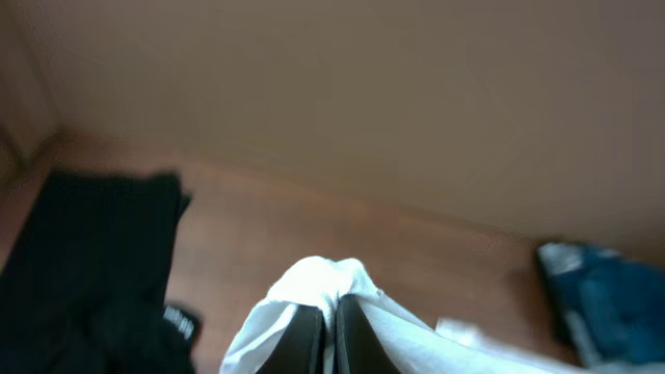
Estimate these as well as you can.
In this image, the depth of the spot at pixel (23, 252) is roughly 54 cm.
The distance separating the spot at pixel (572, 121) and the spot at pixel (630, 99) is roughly 7 cm.
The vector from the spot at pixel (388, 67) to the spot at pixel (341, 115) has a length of 12 cm.
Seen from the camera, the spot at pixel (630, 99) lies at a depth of 48 cm.
